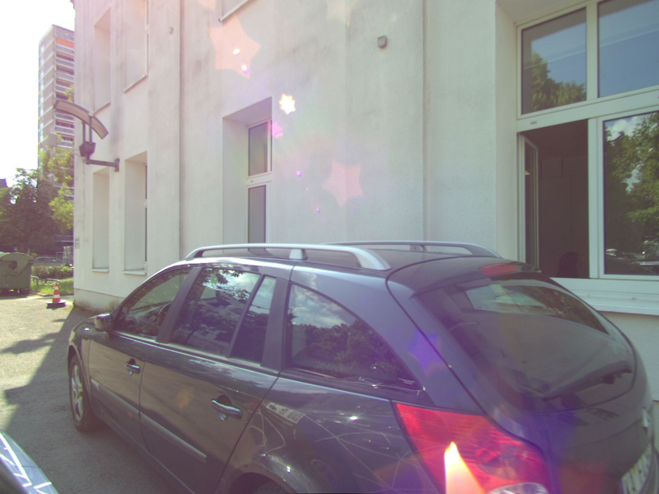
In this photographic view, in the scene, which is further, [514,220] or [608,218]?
[514,220]

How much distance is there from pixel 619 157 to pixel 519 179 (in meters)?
0.61

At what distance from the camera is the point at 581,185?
2.83m

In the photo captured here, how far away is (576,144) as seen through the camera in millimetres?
2827

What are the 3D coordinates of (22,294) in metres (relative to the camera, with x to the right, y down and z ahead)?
(-9.89, 1.49, 13.38)

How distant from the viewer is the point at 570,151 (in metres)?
2.87

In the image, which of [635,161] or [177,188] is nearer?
[635,161]

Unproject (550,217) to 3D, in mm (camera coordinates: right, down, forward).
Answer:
(1551, -202, 2868)

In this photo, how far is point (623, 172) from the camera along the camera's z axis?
2.64m

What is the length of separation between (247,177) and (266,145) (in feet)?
1.82

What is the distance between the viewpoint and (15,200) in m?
50.9

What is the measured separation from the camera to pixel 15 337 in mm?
7630

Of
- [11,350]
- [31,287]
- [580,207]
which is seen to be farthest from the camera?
[31,287]

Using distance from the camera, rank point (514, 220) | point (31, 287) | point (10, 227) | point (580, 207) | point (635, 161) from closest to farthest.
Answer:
point (635, 161)
point (580, 207)
point (514, 220)
point (31, 287)
point (10, 227)

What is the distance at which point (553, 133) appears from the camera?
2.89 meters

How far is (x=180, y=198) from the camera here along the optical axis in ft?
26.3

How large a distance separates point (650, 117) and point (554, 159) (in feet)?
1.91

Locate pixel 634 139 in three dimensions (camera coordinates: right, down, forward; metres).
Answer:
(1.96, -0.67, 2.61)

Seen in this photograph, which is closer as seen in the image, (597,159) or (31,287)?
(597,159)

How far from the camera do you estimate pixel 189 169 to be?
6.78 metres

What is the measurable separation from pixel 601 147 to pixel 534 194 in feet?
1.61

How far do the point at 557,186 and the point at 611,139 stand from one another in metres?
0.42

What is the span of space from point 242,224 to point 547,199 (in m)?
3.90
